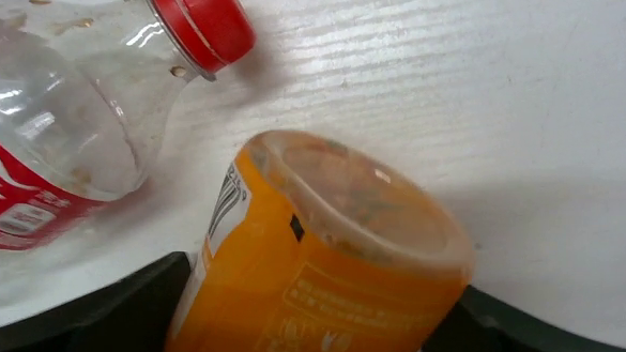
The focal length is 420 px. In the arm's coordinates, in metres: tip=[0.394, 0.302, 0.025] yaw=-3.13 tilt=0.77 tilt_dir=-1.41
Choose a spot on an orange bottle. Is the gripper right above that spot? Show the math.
Orange bottle: at (306, 311)
Going straight down, the gripper lands at: (300, 269)
Offset right in the image ≈ 0.012 m
Offset up in the image ≈ 0.004 m
Image right, in the arm's axes = (cos(yaw), sin(yaw)) = (cos(-3.13), sin(-3.13)) = (-1.000, -0.012)
Image up, in the arm's axes = (-sin(yaw), cos(yaw)) = (0.012, -1.000)
Move = offset right × image right + offset up × image up = 0.012 × (-1.000, -0.012) + 0.004 × (0.012, -1.000) = (-0.012, -0.004) m
Target = tip + move = (0.394, 0.302) + (-0.012, -0.004) = (0.382, 0.298) m
Distance to move = √((-0.012)² + (-0.004)²) = 0.013 m
Lined up (within 0.02 m)? 0.013 < 0.02, so yes
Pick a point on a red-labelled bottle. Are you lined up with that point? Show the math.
Red-labelled bottle: at (61, 163)
Going straight down, the gripper lands at: (300, 269)
Offset right in the image ≈ -0.057 m
Offset up in the image ≈ 0.037 m
Image right, in the arm's axes = (cos(yaw), sin(yaw)) = (cos(-3.13), sin(-3.13)) = (-1.000, -0.012)
Image up, in the arm's axes = (-sin(yaw), cos(yaw)) = (0.012, -1.000)
Move = offset right × image right + offset up × image up = -0.057 × (-1.000, -0.012) + 0.037 × (0.012, -1.000) = (0.057, -0.036) m
Target = tip + move = (0.394, 0.302) + (0.057, -0.036) = (0.451, 0.266) m
Distance to move = √(0.057² + (-0.036)²) = 0.067 m
Lined up (within 0.02 m)? 0.067 ≥ 0.02, so no
